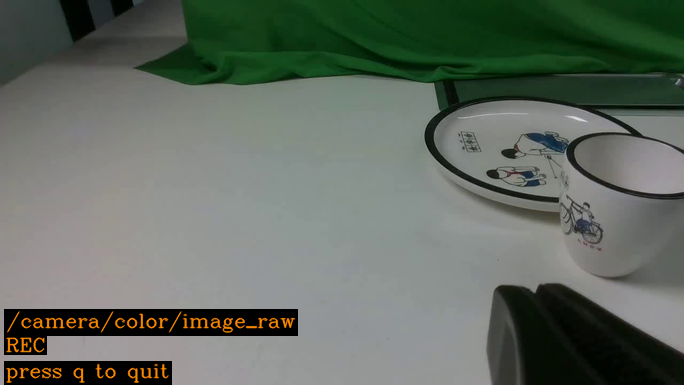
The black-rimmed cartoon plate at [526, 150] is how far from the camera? Approximately 445mm.
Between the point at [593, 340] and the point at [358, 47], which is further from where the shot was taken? That's the point at [358, 47].
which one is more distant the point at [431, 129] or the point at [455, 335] The point at [431, 129] is the more distant one.
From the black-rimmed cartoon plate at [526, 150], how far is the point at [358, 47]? About 271mm, straight-line.
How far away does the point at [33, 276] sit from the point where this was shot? 336mm, roughly.
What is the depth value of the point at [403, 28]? Around 596mm.
